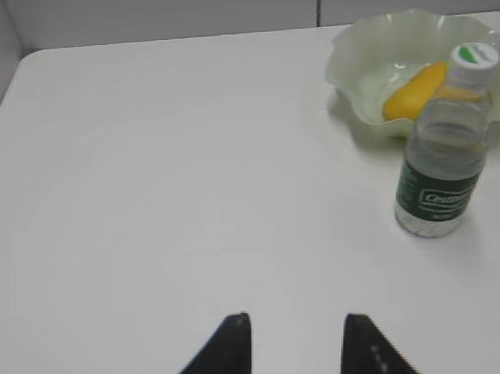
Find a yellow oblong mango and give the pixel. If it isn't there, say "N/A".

(x=413, y=89)

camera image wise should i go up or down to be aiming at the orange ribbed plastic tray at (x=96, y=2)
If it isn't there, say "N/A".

N/A

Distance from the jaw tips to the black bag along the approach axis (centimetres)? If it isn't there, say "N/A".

N/A

